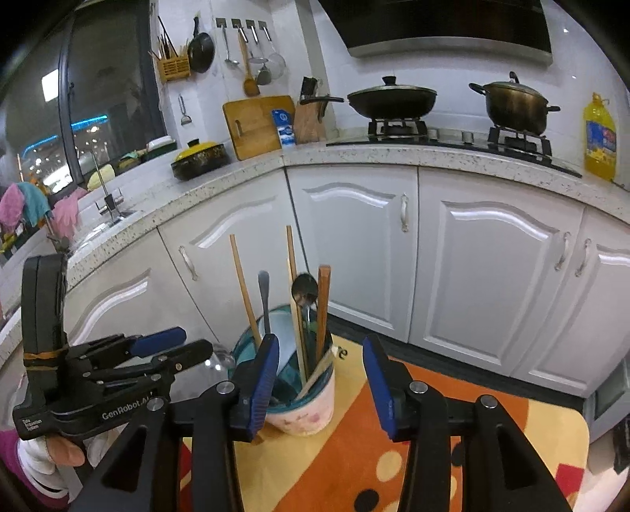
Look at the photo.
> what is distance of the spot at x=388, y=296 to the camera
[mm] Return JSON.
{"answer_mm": 827}
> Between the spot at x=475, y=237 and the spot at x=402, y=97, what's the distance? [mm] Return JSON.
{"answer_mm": 475}
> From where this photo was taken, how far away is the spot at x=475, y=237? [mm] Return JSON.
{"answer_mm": 511}
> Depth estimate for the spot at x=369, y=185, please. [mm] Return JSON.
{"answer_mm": 624}
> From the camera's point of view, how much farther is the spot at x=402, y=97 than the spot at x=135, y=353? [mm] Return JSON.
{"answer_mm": 392}
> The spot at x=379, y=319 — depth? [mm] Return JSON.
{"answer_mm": 930}
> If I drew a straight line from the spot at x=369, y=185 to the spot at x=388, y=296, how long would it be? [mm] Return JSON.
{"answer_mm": 392}
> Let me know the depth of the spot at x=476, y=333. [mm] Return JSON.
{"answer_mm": 659}
